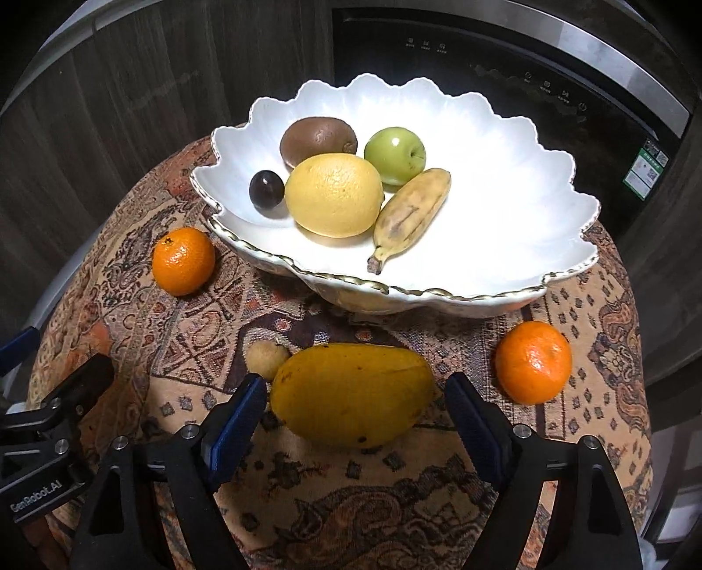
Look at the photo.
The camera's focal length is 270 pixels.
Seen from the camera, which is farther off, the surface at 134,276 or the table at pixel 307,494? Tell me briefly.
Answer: Probably the surface at 134,276.
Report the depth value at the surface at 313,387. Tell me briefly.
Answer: Somewhere near 10.5 cm.
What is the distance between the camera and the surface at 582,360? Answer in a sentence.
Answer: I'd say 13.7 cm.
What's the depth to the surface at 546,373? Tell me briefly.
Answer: Approximately 10.7 cm.
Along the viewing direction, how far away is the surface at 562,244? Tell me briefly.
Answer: Looks like 12.5 cm.
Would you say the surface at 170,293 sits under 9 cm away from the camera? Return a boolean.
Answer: false
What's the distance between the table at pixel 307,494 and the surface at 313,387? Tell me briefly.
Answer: Looks like 6.0 cm.
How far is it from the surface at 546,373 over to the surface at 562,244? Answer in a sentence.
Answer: They're about 7.8 cm apart.
